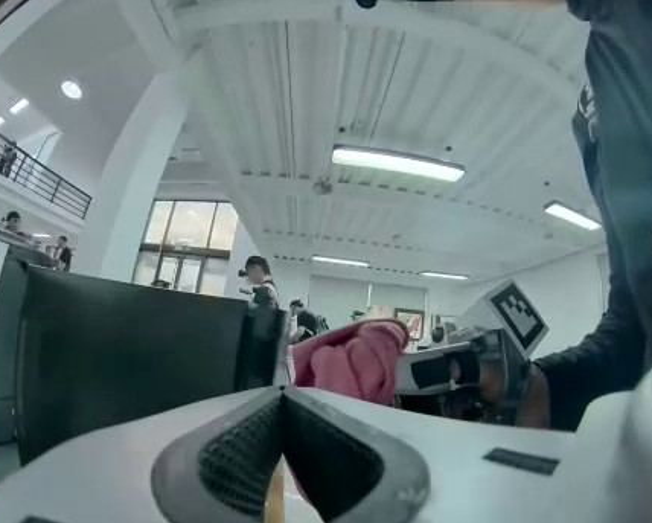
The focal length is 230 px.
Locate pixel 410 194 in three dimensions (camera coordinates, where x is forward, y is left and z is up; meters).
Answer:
(2.921, -1.093, 0.852)

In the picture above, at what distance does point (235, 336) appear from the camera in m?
0.207

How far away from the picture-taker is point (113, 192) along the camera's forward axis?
0.820m

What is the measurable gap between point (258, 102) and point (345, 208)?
1977 mm

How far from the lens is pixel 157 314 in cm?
19.7

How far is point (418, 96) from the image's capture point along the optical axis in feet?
5.330

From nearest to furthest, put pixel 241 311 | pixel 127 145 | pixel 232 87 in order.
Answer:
pixel 241 311
pixel 127 145
pixel 232 87

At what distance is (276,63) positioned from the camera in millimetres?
1383

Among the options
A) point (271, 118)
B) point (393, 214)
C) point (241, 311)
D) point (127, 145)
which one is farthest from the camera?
point (393, 214)

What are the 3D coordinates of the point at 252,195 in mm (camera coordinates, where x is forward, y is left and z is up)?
(3143, 1038, 963)

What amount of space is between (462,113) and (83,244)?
9.127 feet

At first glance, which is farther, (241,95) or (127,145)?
(241,95)

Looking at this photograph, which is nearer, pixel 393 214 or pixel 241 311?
pixel 241 311

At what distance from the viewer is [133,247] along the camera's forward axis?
92.1cm

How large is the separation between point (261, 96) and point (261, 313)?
6.896 ft

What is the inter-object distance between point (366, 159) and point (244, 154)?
1390 millimetres

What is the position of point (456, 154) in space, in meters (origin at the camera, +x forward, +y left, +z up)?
(2.189, -1.356, 1.078)

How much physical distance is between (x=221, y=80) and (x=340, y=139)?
1201 millimetres

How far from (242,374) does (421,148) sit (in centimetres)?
255.4

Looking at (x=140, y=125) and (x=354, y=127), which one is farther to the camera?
(x=354, y=127)

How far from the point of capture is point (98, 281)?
0.618 ft

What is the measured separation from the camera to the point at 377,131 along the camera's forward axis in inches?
80.35

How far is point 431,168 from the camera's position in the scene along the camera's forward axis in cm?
193.5
